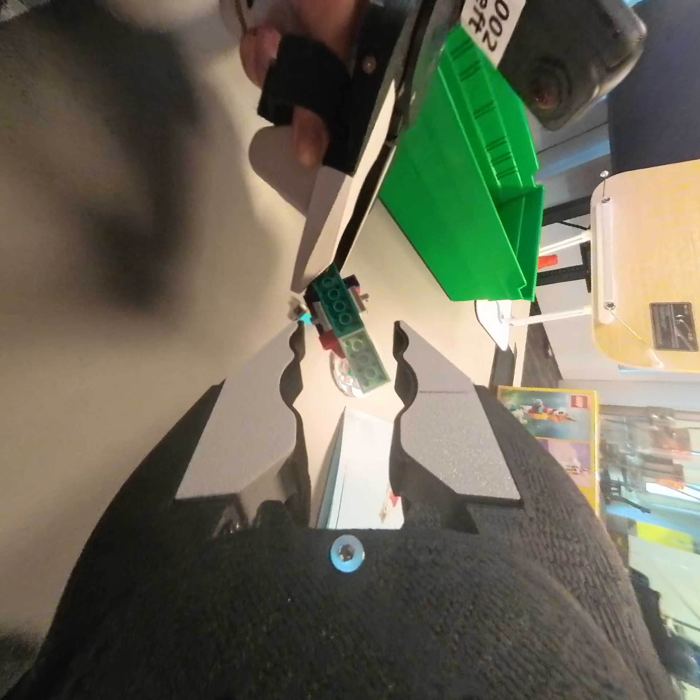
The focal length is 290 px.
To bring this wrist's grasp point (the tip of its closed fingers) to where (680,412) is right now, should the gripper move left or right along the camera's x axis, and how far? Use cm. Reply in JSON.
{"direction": "right", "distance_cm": 420.6}

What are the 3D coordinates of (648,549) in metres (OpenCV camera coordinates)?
(4.315, 2.877, 4.241)

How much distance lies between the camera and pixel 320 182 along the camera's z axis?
133 mm

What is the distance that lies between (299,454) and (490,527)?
0.150 ft

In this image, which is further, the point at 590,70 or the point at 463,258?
the point at 463,258

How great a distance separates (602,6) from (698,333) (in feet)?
1.450

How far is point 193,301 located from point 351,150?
121mm

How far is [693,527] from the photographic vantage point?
163.02 inches

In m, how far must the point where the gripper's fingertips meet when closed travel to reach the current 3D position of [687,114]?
1.549

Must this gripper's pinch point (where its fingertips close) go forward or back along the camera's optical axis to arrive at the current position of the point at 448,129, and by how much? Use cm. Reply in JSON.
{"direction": "forward", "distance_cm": 7.2}

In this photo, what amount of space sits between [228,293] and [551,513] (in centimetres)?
19.2

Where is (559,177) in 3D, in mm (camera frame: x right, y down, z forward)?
(1538, -1268, 2152)

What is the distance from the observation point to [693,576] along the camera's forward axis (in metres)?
3.909

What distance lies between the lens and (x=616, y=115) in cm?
102.3

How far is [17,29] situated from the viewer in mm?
129

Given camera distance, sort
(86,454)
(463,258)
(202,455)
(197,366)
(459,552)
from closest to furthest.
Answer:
(459,552)
(202,455)
(86,454)
(197,366)
(463,258)

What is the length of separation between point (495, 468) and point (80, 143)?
22.1 centimetres

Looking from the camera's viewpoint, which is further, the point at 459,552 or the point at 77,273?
the point at 77,273

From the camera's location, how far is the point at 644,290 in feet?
1.347

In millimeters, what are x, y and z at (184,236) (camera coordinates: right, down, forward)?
(-98, -67, 174)

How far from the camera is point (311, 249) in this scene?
0.488 feet

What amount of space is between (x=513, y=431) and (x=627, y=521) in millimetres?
6640

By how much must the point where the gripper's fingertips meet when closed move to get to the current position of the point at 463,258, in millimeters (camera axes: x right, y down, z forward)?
(131, -93, 187)

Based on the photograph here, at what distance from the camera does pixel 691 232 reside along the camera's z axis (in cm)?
41.3

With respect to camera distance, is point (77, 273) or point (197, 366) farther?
point (197, 366)

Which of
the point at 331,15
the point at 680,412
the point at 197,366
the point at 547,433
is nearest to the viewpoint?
the point at 331,15

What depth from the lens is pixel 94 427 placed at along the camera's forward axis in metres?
0.141
